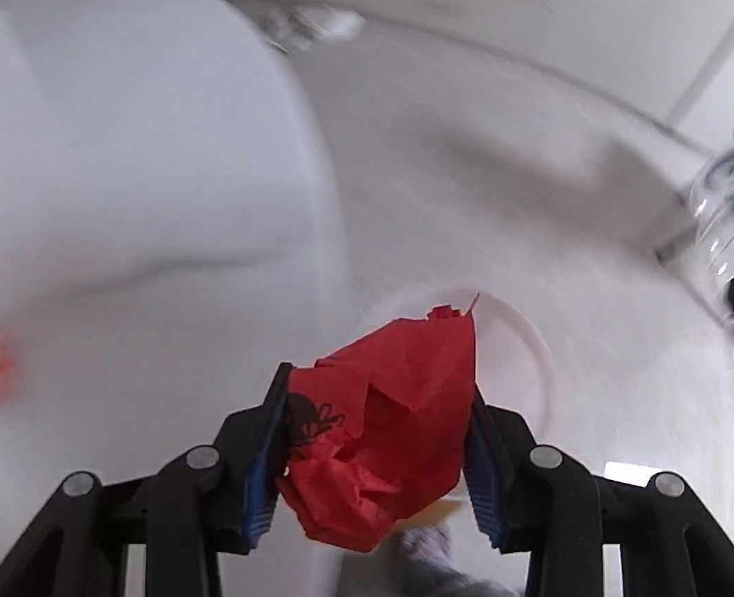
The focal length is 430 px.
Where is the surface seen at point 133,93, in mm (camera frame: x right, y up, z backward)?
(-204, 175, -297)

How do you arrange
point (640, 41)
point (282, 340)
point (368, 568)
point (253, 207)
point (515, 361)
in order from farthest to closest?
point (640, 41) > point (368, 568) > point (515, 361) > point (253, 207) > point (282, 340)

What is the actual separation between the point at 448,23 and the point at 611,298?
130.0cm

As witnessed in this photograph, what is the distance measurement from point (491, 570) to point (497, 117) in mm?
1457

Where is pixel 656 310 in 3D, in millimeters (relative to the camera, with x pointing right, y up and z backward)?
(951, -51, -1169)

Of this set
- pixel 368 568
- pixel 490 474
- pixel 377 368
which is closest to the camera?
pixel 490 474

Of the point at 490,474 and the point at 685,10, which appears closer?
the point at 490,474

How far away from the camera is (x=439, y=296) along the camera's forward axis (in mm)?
532

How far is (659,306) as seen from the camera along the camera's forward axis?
117.8cm

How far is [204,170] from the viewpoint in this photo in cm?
27.0

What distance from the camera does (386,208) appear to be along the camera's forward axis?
1190 mm

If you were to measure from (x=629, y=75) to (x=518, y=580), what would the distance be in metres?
1.943

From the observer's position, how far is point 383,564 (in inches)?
32.26

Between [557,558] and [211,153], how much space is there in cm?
30.1

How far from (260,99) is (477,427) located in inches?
11.96

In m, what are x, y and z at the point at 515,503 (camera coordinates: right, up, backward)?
(0.027, -0.039, -0.070)

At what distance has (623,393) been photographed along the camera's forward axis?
3.418 ft

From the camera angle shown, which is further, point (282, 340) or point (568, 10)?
point (568, 10)

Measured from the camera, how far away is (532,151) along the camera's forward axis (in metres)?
1.371

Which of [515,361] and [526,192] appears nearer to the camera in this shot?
[515,361]

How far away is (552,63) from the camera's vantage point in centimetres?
153.6

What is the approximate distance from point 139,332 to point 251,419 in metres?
0.165

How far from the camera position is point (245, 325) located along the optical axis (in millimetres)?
230
